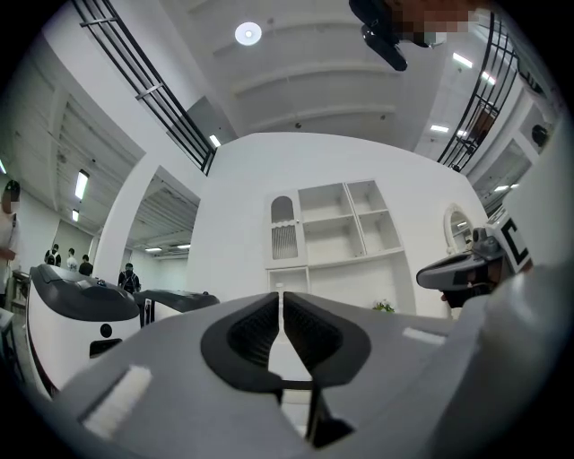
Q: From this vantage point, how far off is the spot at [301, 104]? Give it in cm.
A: 346.1 centimetres
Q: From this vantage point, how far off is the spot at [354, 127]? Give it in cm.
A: 397.7 centimetres
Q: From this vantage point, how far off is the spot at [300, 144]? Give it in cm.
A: 177.0 centimetres
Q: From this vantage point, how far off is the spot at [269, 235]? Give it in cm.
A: 101.5 centimetres
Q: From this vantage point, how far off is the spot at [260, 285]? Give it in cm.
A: 112.9 centimetres
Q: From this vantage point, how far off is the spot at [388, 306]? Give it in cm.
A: 67.8 centimetres
